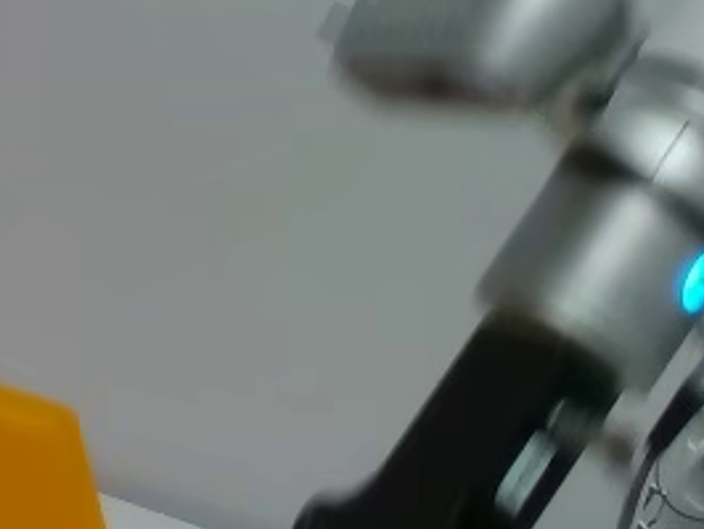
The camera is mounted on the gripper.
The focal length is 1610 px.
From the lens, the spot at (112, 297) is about 83.0 centimeters away.
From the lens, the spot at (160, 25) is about 81.2 centimeters away.
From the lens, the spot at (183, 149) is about 81.6 centimeters away.
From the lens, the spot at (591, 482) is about 80.0 centimeters away.
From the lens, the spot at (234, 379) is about 82.4 centimeters away.
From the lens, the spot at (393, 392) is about 81.1 centimeters away.
